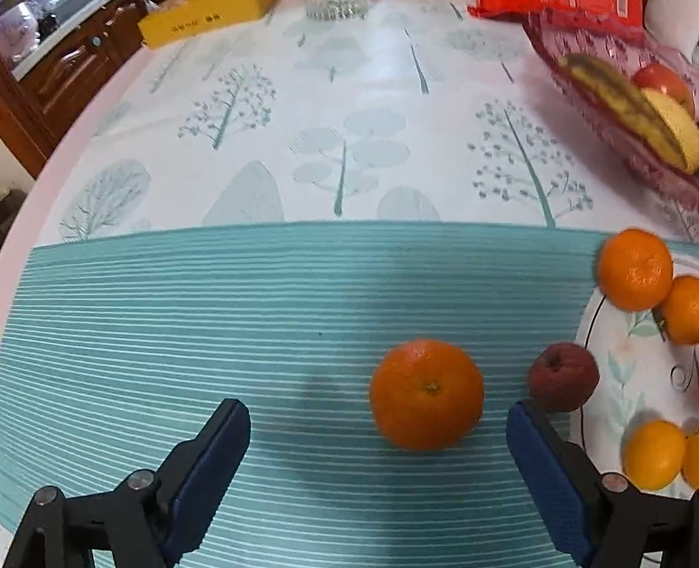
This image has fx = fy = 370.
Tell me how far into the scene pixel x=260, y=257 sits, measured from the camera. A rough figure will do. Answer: Somewhere near 8 inches.
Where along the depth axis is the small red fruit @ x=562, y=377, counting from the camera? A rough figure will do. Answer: 5 inches, roughly.
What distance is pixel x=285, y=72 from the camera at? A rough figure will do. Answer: 12 inches or so.
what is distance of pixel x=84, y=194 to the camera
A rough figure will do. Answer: I'd estimate 10 inches.
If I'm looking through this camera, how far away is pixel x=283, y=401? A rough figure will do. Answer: I'd estimate 7 inches.
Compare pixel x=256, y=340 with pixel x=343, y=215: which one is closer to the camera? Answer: Pixel x=256, y=340 is closer to the camera.
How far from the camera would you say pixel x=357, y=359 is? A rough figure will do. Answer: Maybe 7 inches.
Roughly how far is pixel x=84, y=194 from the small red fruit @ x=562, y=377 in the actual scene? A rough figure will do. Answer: 14 inches or so.
